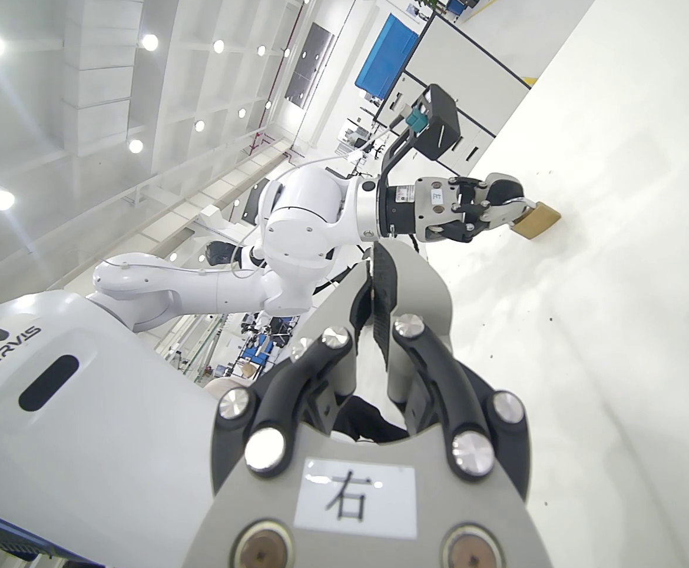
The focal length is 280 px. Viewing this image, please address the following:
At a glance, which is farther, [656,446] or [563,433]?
[563,433]

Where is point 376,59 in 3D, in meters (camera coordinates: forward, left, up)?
(1.877, -0.236, 1.636)

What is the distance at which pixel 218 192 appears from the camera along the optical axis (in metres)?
5.315

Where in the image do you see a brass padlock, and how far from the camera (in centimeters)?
(539, 219), 28.9 centimeters

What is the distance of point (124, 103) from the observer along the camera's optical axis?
3.099 meters

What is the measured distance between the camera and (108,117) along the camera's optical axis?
3.041 metres

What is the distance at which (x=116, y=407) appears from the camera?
347 mm

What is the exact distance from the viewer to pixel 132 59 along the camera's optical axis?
9.261 feet

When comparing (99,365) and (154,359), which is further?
(154,359)

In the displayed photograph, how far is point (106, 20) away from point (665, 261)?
4189 mm

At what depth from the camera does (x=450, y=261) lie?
1.548 ft

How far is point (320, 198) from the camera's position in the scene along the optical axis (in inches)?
12.52

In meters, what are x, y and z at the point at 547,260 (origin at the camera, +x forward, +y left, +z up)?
(0.277, -0.212, 0.024)

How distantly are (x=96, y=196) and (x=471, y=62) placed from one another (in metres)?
4.488

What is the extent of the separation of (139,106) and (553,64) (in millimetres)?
4570

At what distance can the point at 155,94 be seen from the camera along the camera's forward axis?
3350 mm

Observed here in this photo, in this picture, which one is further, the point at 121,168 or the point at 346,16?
the point at 346,16

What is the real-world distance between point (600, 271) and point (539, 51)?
275.4 cm
